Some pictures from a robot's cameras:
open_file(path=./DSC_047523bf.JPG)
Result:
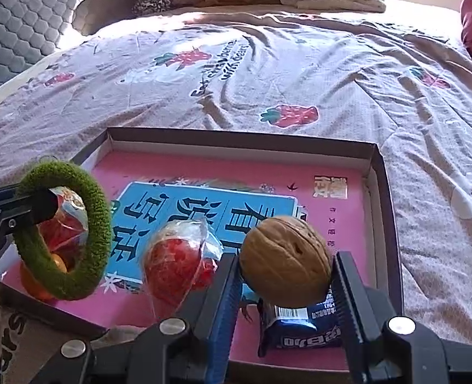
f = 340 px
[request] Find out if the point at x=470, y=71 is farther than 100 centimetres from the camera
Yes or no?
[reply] no
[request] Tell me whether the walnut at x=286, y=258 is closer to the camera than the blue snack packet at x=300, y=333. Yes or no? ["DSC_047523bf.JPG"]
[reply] yes
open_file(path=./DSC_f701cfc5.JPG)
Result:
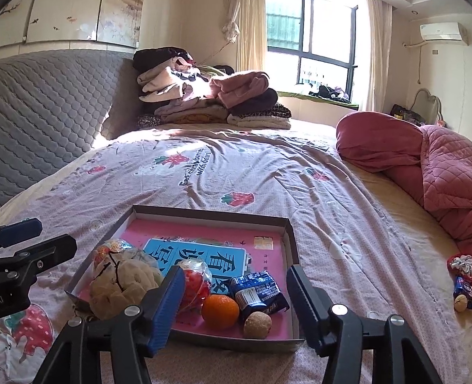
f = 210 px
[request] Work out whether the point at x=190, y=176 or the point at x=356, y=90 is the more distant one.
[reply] point at x=356, y=90
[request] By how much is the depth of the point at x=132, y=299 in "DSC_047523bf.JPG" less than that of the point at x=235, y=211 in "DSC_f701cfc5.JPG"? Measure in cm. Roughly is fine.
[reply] 21
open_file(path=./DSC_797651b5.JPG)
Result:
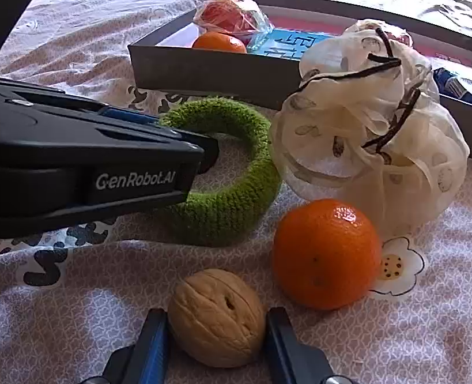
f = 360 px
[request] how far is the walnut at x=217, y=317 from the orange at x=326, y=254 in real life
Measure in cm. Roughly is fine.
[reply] 4
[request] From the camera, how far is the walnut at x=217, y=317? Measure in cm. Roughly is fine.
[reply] 10
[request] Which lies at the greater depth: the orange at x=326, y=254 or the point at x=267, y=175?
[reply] point at x=267, y=175
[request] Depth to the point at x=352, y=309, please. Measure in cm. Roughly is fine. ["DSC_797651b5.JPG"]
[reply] 12
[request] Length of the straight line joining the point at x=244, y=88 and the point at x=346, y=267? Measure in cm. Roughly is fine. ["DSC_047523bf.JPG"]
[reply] 42
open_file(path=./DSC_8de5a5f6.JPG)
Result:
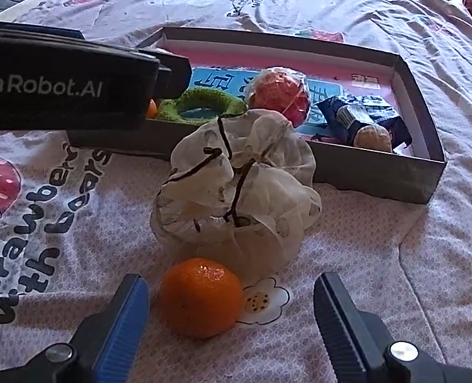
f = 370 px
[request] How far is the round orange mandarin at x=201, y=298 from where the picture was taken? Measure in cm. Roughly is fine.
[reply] 16
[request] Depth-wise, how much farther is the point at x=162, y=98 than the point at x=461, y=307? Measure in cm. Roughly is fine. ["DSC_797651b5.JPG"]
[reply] 11
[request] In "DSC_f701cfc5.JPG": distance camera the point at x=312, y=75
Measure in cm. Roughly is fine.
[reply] 289
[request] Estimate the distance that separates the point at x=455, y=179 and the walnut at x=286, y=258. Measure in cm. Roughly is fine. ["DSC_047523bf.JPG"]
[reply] 27
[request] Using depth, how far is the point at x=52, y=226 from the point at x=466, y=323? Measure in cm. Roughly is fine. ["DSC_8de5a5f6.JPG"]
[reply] 26
